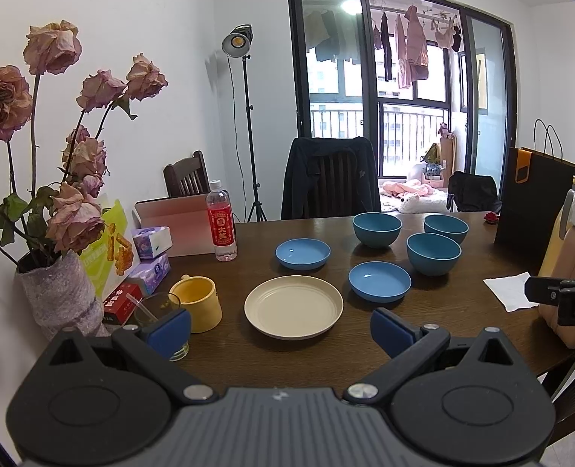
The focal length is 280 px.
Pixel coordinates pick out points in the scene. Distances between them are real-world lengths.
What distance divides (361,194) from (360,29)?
1.576 metres

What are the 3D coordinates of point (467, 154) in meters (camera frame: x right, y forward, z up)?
(1.848, 2.384, 0.818)

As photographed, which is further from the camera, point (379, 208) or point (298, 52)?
point (298, 52)

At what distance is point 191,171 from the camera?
131.0 centimetres

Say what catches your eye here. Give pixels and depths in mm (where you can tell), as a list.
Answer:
- glass (156,305)
- red-labelled bottle (222,227): 743 mm
- dark wooden table (453,302): 548 mm
- cream plate (293,306): 575 mm
- yellow mug (196,303): 495 mm

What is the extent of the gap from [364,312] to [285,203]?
1166 mm

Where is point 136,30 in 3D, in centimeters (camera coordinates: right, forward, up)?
(-54.3, 72.0, 75.0)

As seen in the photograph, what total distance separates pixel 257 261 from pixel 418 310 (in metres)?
0.446

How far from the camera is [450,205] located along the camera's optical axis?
216.3 cm

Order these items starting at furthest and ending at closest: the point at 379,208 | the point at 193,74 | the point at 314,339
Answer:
the point at 379,208, the point at 193,74, the point at 314,339

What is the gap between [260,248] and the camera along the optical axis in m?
0.845

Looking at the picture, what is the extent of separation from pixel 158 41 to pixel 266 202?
147.9cm

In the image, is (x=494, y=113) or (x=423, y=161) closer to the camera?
(x=494, y=113)

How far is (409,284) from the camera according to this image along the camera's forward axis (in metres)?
0.580

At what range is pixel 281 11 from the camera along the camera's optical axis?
1.748 meters

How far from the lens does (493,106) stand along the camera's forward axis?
2.569 meters

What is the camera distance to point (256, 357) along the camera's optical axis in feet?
1.523

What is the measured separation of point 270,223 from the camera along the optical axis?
3.367 ft
